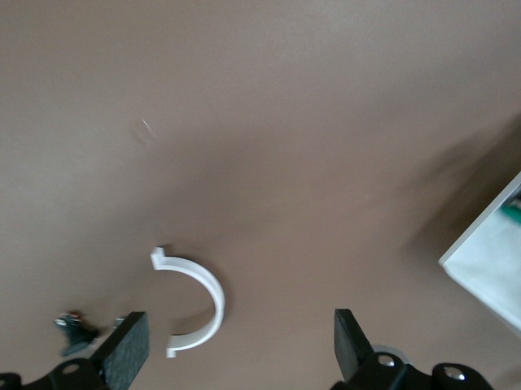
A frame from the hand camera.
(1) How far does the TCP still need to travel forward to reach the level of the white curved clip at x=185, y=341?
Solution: 33.3 centimeters.
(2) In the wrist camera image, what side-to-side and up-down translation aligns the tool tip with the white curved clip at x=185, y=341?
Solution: Left 11.8 centimeters and down 20.3 centimeters.
